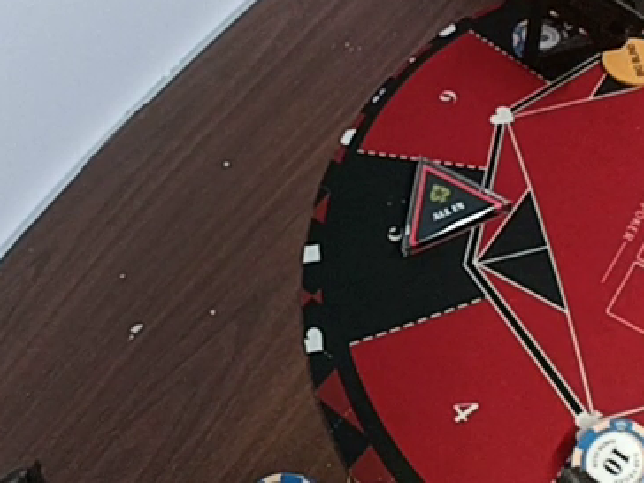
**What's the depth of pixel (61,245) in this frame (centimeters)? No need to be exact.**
44 cm, roughly.

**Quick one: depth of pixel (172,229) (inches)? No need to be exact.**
Somewhere near 16 in.

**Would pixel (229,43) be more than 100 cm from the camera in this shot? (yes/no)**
no

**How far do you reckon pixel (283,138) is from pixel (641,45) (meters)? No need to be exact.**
0.27 m or so.

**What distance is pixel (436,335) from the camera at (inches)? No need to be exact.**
Looks like 12 in.

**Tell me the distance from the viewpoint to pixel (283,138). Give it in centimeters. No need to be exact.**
It's about 43 cm away.

